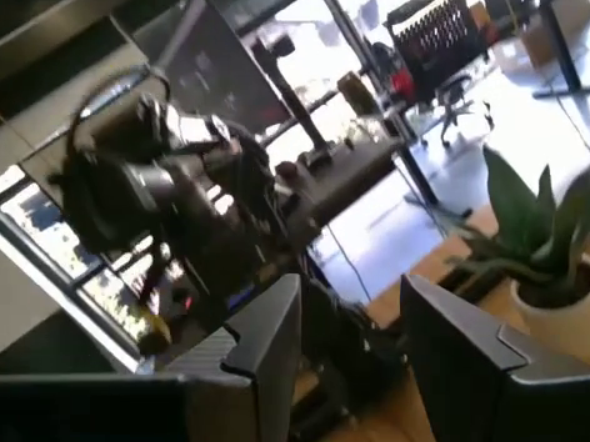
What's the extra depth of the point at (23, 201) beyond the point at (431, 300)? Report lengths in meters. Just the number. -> 3.12
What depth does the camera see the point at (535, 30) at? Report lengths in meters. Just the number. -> 3.32
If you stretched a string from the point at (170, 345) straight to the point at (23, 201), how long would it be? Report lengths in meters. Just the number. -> 3.51
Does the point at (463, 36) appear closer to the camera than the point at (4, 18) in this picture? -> yes
